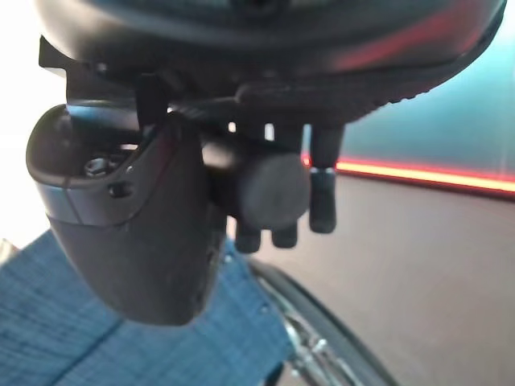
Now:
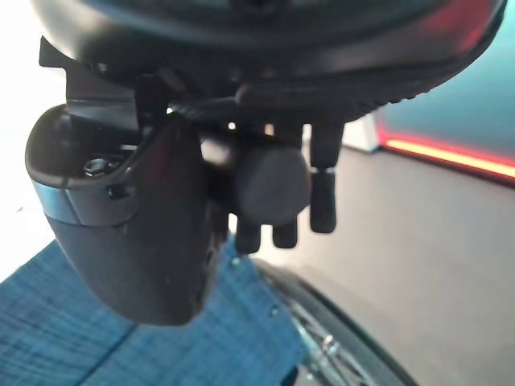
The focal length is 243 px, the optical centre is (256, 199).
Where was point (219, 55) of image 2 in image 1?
on the gripper
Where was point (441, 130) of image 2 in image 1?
[429, 136]
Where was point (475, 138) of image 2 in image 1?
[462, 145]
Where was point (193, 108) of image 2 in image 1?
on the gripper
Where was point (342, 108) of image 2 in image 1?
on the gripper
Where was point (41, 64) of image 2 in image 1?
on the gripper
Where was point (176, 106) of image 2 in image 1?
on the gripper
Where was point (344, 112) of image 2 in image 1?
on the gripper
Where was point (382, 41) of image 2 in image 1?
on the gripper
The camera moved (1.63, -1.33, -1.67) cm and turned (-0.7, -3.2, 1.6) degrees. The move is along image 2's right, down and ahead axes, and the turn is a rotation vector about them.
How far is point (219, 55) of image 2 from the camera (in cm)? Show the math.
In image 1: it moves with the camera, so can't triangulate
Depth by eye ≈ 4.8 cm
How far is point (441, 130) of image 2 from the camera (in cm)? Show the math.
In image 1: (429, 136)
Lens distortion: small
Corrected for the turn = (429, 136) rotated by (0.7, 3.2, -1.6) degrees = (449, 125)
Shift in x = 449 − 441 = 8 px, too small to triangulate
Depth by eye ≈ 83.1 cm
